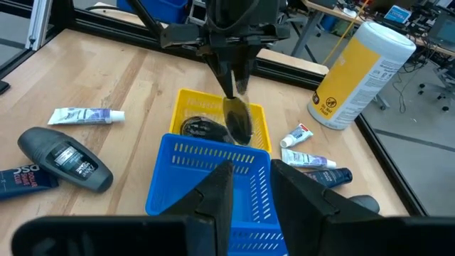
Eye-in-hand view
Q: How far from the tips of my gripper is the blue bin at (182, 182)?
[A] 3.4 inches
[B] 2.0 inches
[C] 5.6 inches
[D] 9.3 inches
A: D
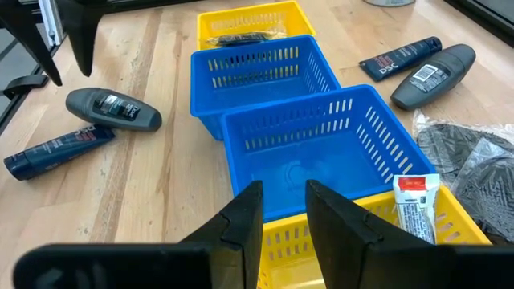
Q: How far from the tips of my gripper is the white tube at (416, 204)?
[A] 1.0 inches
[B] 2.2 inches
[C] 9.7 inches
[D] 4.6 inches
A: D
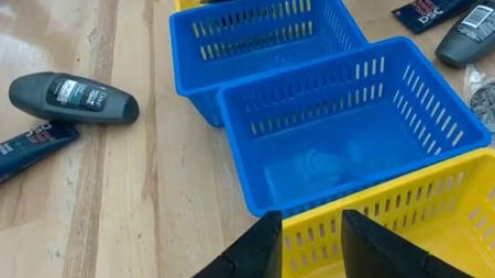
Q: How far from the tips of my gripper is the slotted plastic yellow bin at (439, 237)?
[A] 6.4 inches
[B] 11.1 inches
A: A
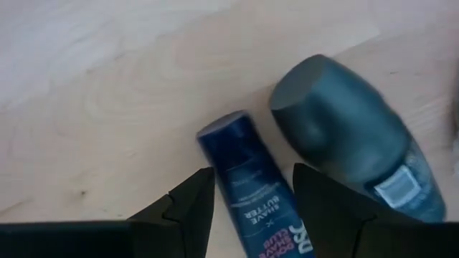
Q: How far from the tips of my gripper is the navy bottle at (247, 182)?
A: 0.2 inches
